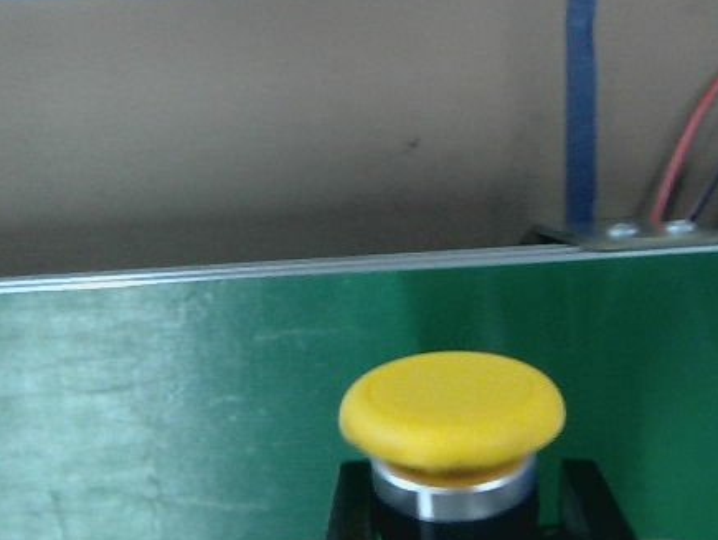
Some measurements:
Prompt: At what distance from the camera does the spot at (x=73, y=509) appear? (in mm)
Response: 200 millimeters

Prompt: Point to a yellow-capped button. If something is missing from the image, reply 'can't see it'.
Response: (x=449, y=413)

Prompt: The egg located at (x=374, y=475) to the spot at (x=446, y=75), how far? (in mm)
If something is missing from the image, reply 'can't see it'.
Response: can't see it

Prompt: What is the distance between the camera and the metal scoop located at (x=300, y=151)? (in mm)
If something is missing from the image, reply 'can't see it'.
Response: can't see it

